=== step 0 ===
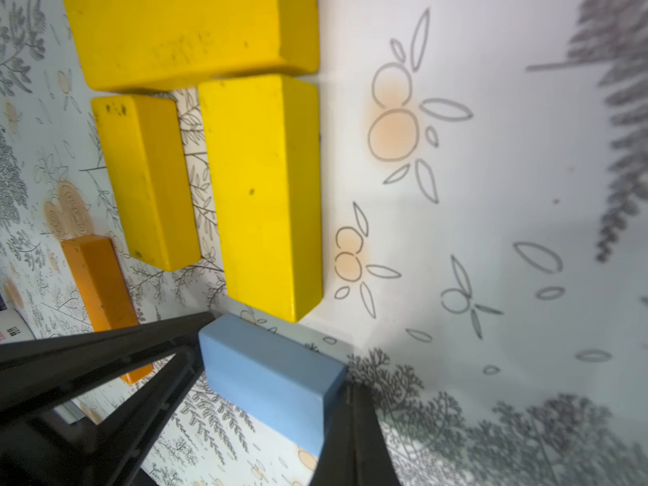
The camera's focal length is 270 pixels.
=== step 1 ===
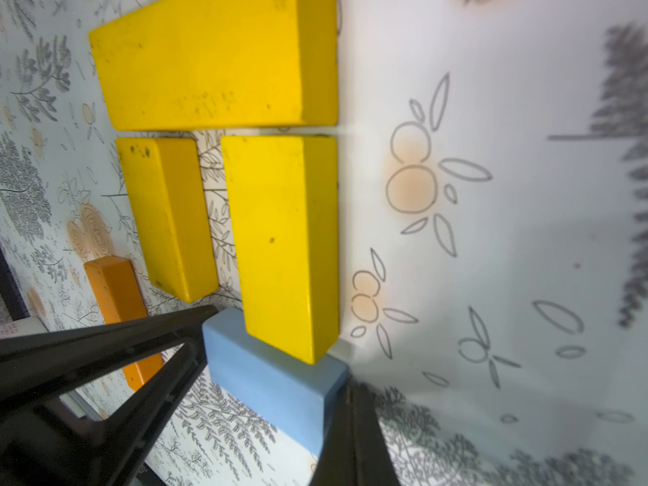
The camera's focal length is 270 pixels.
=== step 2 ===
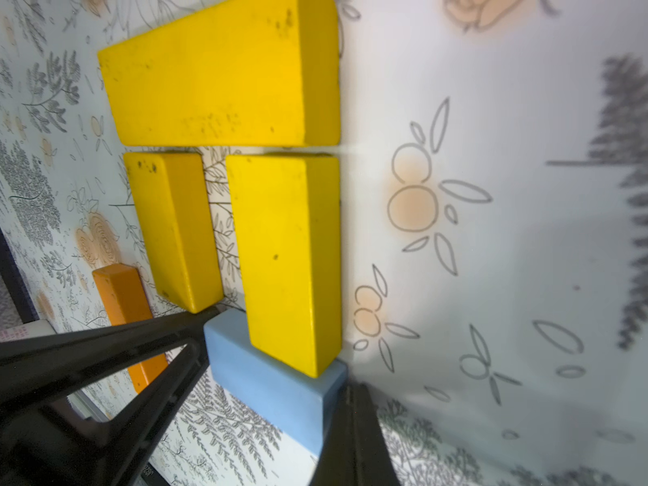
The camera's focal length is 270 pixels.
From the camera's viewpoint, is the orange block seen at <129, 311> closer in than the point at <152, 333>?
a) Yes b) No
b
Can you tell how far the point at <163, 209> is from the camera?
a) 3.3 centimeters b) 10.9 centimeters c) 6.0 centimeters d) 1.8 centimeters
b
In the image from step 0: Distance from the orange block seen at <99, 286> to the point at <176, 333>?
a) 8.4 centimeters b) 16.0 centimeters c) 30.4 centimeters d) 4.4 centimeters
a
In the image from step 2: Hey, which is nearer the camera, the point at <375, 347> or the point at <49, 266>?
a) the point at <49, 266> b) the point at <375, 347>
b
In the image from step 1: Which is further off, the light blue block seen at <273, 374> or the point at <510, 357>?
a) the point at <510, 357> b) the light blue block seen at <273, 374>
b
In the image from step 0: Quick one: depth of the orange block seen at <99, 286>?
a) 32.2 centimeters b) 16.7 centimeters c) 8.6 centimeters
b
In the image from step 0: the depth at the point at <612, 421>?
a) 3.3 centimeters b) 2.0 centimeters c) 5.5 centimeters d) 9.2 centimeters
c
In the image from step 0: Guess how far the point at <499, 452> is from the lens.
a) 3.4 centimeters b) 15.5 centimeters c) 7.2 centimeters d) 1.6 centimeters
c
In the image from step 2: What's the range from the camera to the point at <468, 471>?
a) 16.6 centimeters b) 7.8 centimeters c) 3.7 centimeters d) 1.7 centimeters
b
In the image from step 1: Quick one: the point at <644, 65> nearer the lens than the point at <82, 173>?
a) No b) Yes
b
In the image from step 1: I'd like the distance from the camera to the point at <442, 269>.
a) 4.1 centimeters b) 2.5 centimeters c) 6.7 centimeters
c
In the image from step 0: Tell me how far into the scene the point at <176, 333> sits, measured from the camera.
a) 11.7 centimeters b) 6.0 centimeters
a
